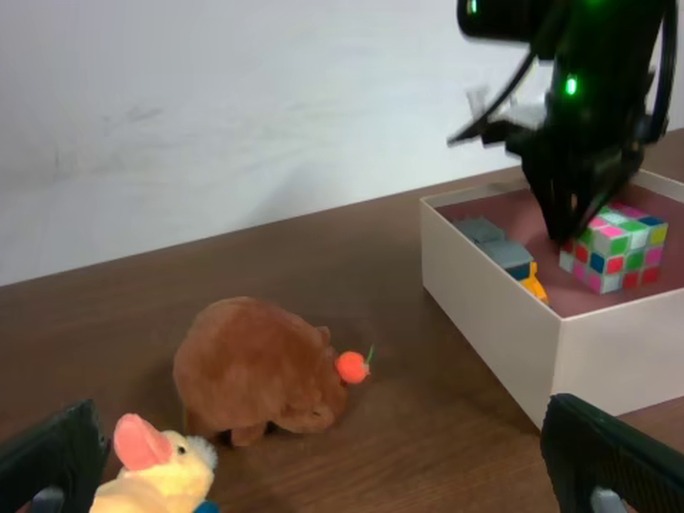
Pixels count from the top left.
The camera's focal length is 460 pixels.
Distance, please: fingertips to the yellow plush at (163, 482). I need it in cm.
About 18.9 cm.
Which side would I find the cube at (613, 257) on relative to my fingers, left or right?
Right.
Does the end effector need a leftward or rightward shift to align with the brown plush at (255, 358)?
Left.
Distance the end effector must still advance to draw level with the brown plush at (255, 358), in cm?
About 15.7 cm.
